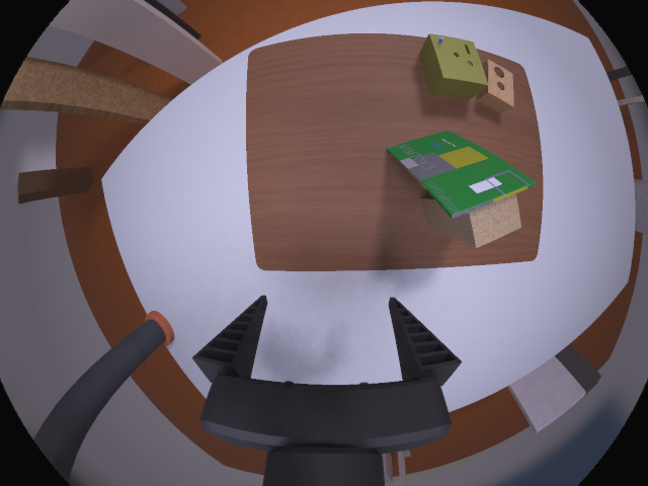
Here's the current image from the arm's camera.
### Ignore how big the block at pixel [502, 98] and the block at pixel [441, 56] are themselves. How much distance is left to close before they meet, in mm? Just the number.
12

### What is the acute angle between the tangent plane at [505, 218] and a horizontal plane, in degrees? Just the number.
0

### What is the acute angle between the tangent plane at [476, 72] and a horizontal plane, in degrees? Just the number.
0

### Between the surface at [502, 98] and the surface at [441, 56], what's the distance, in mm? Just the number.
110

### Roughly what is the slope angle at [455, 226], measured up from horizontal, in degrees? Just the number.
90

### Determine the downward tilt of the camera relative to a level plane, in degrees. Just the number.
75

